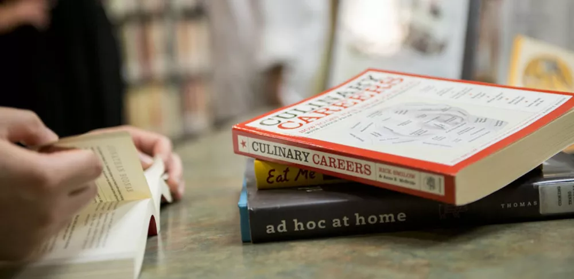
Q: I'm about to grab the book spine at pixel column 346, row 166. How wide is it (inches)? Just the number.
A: 0.8
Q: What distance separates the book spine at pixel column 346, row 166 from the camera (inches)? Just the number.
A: 31.4
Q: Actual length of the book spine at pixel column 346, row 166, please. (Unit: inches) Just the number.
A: 8.3
